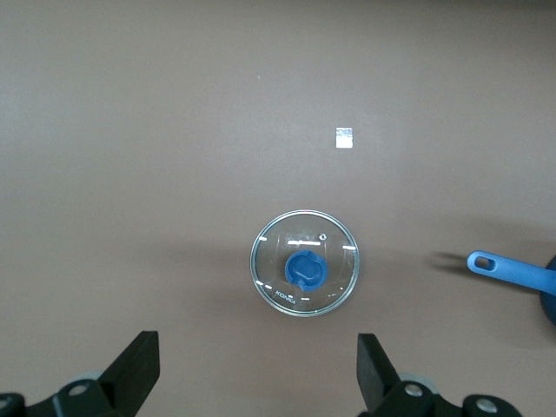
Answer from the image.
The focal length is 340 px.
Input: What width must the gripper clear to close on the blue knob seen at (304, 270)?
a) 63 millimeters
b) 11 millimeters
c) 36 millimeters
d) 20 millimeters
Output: a) 63 millimeters
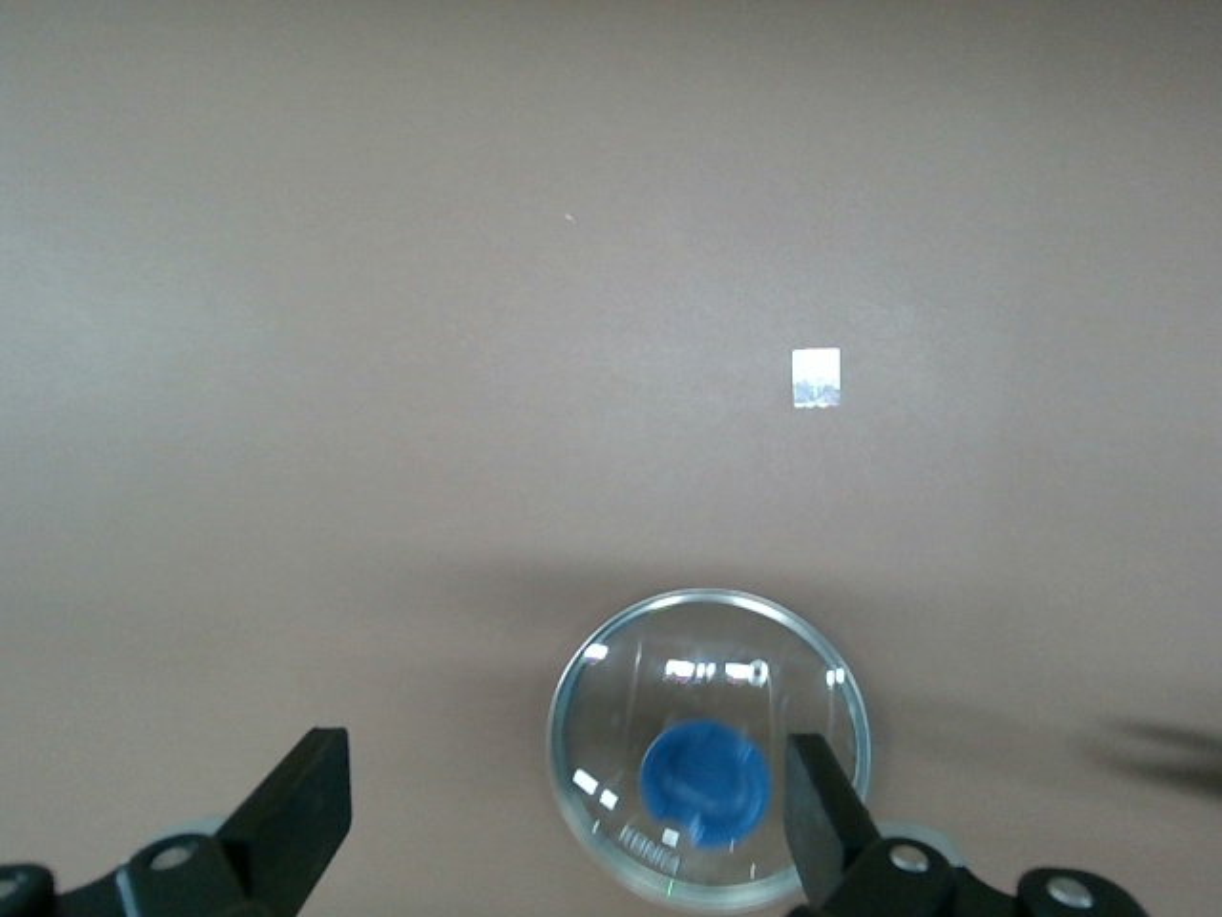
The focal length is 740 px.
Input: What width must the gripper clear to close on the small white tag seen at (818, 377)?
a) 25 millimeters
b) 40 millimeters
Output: a) 25 millimeters
